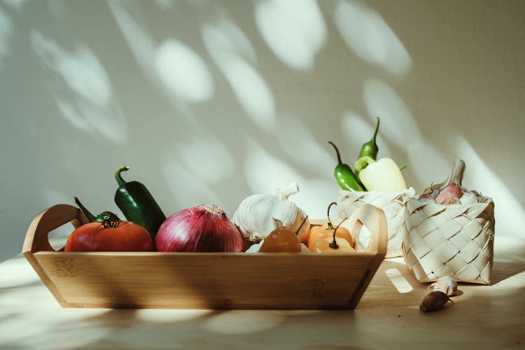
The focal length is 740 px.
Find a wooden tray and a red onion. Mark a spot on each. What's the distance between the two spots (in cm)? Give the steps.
Wooden tray: pixel (204, 271), depth ≈ 64.6 cm
Red onion: pixel (199, 231), depth ≈ 68.9 cm
Offset across the image ≈ 3.3 cm
Depth offset = 68.9 - 64.6 = 4.3 cm
Total distance = √(offset across the image² + depth offset²) = √(3.3² + 4.3²) = 5.4 cm
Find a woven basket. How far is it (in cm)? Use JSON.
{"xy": [449, 240], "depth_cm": 72.9}
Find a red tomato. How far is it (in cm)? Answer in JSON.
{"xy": [110, 237], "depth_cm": 67.3}
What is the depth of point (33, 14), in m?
1.015
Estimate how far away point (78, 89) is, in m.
1.026
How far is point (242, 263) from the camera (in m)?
0.641
